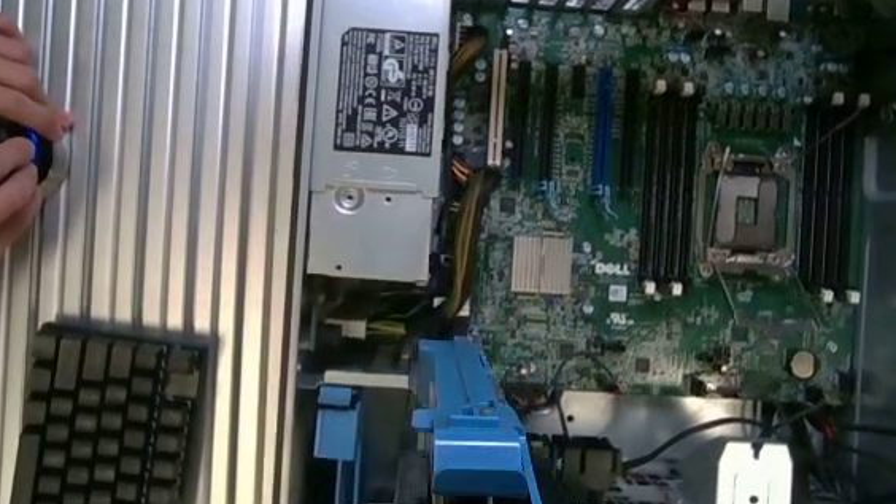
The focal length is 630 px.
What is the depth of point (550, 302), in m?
0.473
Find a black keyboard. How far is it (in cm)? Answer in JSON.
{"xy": [105, 460], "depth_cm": 45.8}
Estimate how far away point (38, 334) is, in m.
0.457
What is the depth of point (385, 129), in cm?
32.2
